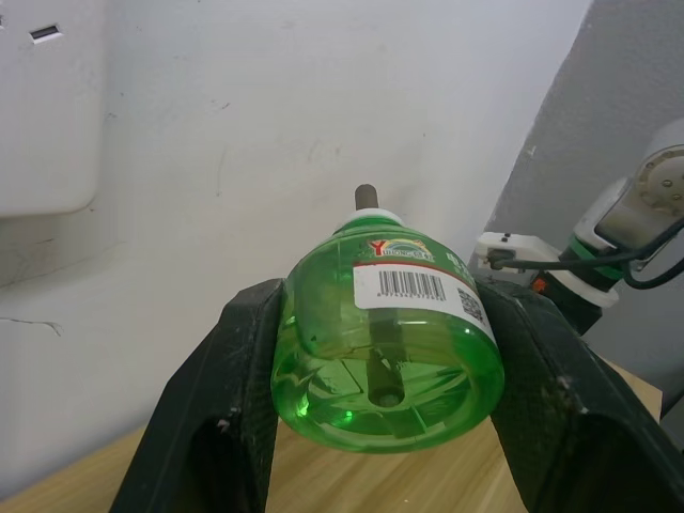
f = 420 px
depth reading for the point at (446, 305)	6.9 cm.
greater camera distance (the point at (576, 233), the point at (26, 133))	The point at (576, 233).
the point at (78, 55) depth value	11.7 cm.
sensor-to-point at (570, 309) distance	31.9 cm.
the point at (547, 313) depth from viewpoint	7.2 cm.
the point at (79, 280) depth value	19.1 cm.
direct distance the point at (78, 55)–the point at (446, 305)	12.2 cm.
